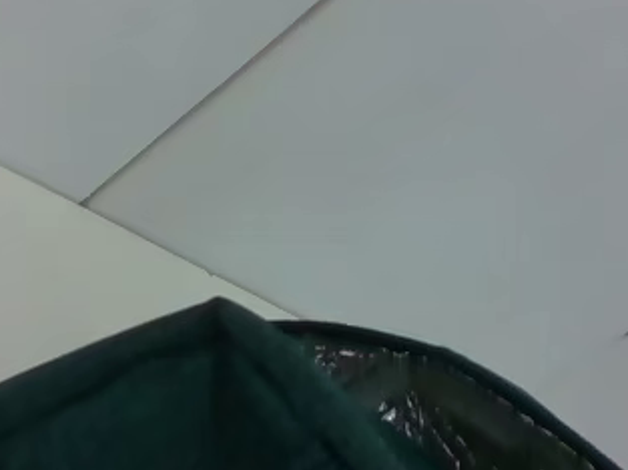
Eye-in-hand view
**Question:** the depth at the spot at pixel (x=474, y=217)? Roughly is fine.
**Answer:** Estimated at 63 centimeters.

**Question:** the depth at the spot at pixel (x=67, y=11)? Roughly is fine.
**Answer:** Estimated at 46 centimeters.

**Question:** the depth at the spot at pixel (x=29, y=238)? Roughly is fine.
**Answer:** Estimated at 50 centimeters.

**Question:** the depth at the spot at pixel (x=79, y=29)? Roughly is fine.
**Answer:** Estimated at 47 centimeters.

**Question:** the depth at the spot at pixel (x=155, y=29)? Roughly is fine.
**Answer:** Estimated at 48 centimeters.

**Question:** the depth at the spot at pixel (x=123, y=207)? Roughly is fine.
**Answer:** Estimated at 56 centimeters.

